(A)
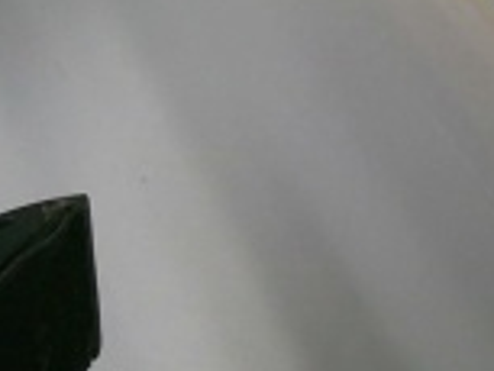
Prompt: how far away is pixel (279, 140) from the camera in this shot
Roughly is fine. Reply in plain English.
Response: Its depth is about 0.21 m.

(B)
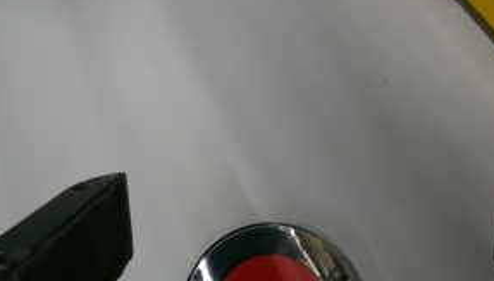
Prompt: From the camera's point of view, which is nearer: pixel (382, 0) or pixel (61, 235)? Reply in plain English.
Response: The closer one is pixel (61, 235).

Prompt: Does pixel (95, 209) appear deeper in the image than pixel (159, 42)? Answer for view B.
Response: Nope.

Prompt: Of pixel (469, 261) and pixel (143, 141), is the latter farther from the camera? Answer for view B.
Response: Yep.

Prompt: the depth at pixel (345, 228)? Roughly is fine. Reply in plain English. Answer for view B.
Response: About 0.14 m.

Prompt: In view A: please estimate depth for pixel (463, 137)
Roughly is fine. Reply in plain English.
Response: Close to 0.20 m.

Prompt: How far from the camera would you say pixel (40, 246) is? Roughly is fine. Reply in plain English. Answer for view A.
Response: Approximately 0.08 m.

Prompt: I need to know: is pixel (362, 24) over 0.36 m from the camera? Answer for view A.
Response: Nope.

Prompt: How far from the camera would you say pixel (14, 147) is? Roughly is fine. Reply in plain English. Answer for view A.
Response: The depth is 0.23 m.

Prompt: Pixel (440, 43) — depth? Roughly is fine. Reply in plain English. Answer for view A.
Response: Around 0.22 m.

